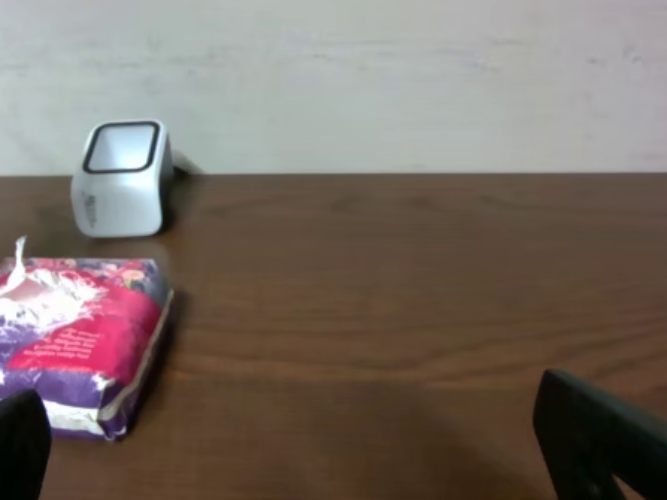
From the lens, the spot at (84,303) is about 11 in away.
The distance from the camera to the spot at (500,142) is 23 in.
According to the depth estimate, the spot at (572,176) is 24 in from the camera.
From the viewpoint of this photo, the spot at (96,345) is 10 in away.
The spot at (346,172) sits 24 in from the camera.
